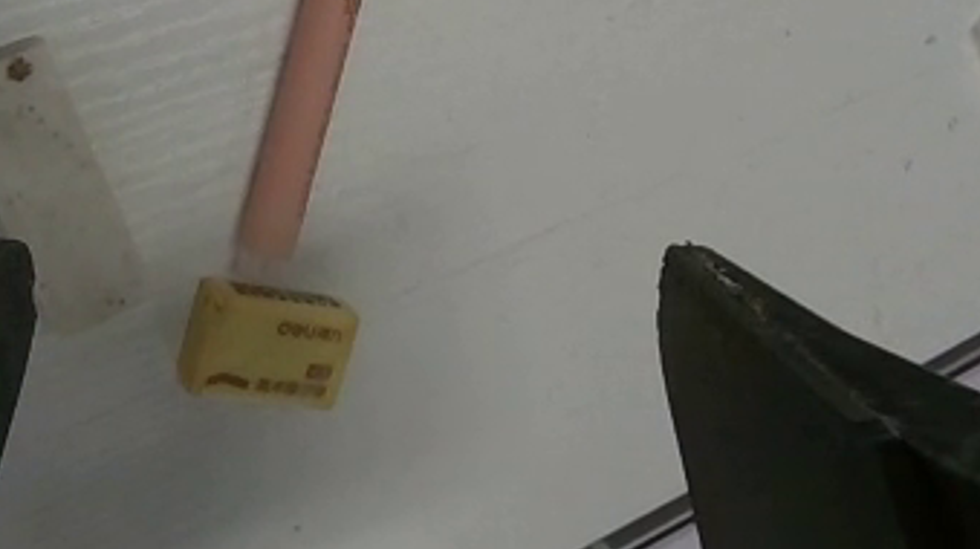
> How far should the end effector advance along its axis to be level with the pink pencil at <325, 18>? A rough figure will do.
Approximately 8 cm.
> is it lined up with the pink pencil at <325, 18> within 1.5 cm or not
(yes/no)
No.
